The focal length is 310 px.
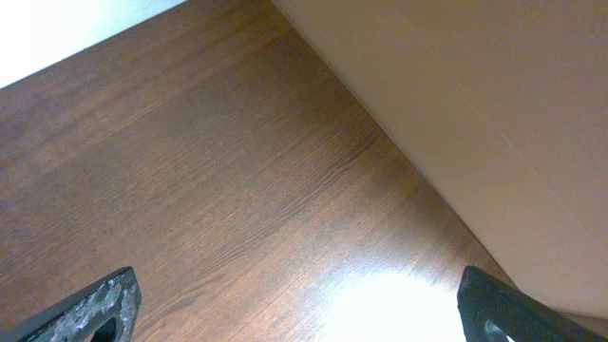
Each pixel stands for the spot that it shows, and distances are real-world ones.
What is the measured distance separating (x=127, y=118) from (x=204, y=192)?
0.168m

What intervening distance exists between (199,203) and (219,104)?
16.8cm

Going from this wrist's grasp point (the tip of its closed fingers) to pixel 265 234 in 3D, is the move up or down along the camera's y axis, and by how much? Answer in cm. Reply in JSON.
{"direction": "down", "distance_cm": 6.4}

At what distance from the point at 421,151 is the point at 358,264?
21.5 cm

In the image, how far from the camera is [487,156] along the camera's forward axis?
41.9 centimetres

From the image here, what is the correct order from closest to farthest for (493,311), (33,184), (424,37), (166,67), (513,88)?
(493,311), (513,88), (424,37), (33,184), (166,67)

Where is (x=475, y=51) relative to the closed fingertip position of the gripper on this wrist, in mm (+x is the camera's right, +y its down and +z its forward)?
(198, -169, 253)

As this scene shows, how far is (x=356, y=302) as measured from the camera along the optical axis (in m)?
0.477

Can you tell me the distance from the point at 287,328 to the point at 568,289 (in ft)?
1.363

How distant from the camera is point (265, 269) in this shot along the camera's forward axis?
0.462m

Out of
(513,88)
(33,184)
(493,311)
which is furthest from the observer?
(33,184)

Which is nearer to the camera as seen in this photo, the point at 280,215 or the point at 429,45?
the point at 429,45

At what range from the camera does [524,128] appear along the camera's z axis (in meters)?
0.356

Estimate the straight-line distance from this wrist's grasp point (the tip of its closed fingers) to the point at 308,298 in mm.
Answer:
402

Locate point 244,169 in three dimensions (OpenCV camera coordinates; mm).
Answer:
(-91, -1, 496)

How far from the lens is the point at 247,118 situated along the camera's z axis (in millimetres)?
521

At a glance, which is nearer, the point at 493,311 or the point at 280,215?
the point at 493,311

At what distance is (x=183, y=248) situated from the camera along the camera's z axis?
44.7 centimetres

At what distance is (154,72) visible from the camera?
507 millimetres

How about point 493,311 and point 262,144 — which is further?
point 262,144

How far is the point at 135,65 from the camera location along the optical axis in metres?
0.504

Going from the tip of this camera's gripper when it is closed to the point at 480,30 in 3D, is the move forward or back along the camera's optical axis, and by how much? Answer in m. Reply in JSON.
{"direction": "forward", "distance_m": 0.236}

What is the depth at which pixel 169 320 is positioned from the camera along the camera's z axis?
41.9 centimetres

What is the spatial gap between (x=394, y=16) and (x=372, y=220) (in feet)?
1.016

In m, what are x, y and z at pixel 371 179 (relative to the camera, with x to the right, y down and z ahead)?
(0.123, 0.016, 0.538)

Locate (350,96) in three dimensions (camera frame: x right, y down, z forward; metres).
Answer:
(0.091, -0.137, 0.574)

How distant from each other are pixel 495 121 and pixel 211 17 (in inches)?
19.39
